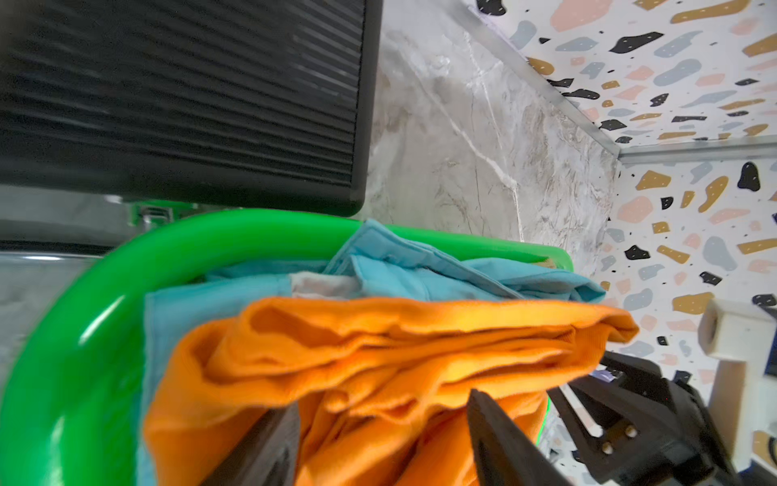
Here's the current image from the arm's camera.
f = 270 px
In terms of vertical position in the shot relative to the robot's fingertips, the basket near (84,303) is further up.
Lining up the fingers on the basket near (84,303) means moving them 3.2 inches left and 1.7 inches up.
